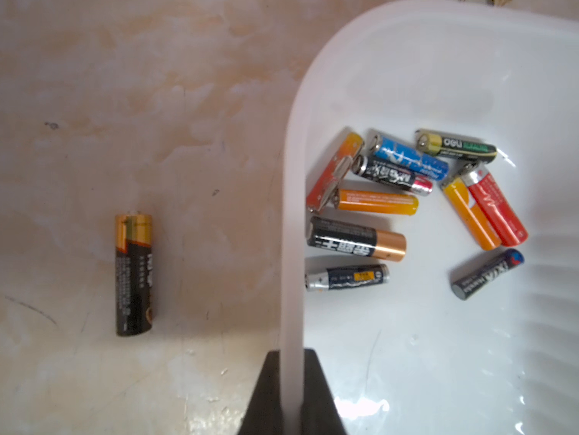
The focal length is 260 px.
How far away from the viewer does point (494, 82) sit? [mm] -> 121mm
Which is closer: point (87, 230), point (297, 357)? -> point (297, 357)
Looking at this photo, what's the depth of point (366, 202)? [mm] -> 134mm
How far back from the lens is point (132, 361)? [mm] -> 121mm
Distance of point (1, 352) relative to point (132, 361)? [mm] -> 54mm
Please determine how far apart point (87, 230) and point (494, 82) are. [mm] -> 201mm
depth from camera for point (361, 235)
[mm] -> 131mm
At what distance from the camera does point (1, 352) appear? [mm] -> 112mm
